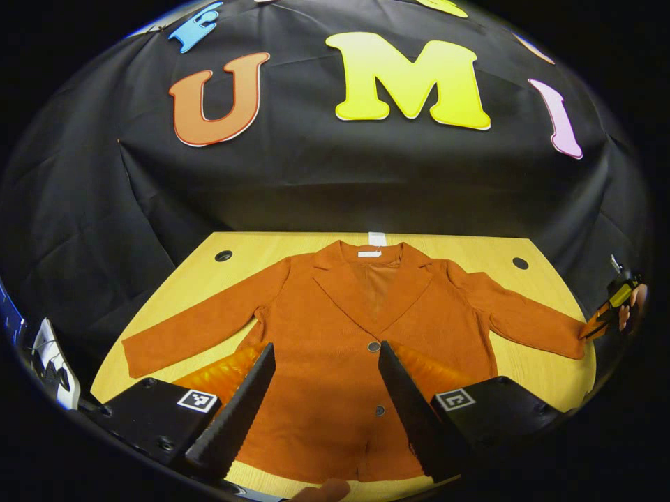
Point 334,332: more than 60 centimetres from the lens or not?
Answer: no
Q: distance between point 334,332 and point 359,369? [cm] Roughly is fine. Reply in plain English.
Answer: I'd say 8 centimetres.
How far is point 201,382 from where the picture was taken? [cm] Roughly is fine. Reply in plain English.
Answer: Depth: 7 centimetres.
